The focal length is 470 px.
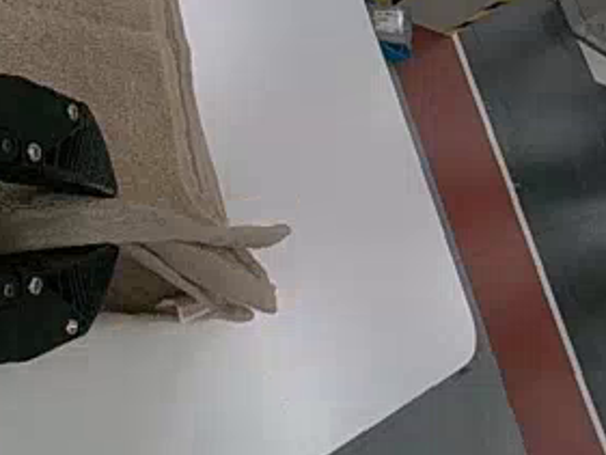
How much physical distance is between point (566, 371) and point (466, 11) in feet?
6.942

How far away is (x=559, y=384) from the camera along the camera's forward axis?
103.06 inches

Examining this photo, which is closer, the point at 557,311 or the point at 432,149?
the point at 432,149

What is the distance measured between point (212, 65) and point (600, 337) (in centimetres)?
367.3

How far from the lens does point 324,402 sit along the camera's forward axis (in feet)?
1.085

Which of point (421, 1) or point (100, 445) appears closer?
point (100, 445)

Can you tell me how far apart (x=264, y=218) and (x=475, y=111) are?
9.681 feet

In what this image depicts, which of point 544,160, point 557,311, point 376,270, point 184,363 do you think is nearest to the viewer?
point 184,363

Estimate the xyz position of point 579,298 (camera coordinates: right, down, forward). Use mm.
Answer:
(1825, 471, 3213)

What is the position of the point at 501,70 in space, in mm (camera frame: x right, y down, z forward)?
(1493, -1194, 3590)

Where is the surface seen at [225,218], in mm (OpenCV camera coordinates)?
(-50, -6, 295)

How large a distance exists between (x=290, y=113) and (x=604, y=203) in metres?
4.846

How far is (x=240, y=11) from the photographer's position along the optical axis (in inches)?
15.55

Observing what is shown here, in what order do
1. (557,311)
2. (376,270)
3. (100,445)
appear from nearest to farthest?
(100,445), (376,270), (557,311)

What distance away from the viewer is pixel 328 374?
34.1 cm

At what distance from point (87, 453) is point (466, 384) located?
79.89 inches

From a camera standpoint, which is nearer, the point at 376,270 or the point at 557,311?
the point at 376,270

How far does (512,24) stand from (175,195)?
4.689 meters

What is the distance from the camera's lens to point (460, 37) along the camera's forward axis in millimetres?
3226

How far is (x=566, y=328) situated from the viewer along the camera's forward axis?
2914 mm

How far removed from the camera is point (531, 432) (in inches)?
89.37

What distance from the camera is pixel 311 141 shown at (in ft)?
1.333

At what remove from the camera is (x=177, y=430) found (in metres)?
0.258
